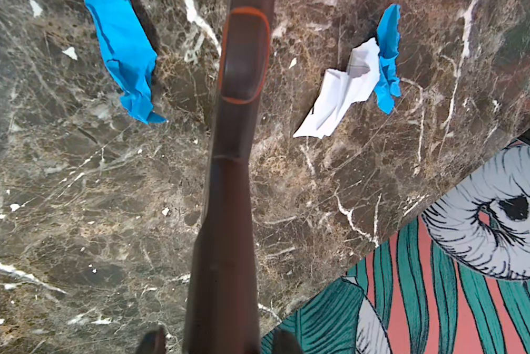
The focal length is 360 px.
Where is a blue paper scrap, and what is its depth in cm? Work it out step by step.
Position in the image: (129, 55)
Endpoints: (99, 43), (143, 29)
Span in pixels = sqrt((143 - 99)**2 + (43 - 29)**2) = 46 px
Actual span ~ 2.7 cm
Distance from the camera = focal length * actual span / span in pixels = 360 * 2.7 / 46 = 21.1 cm
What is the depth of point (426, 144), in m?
0.428
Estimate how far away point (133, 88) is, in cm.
23.3
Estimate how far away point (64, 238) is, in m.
0.278
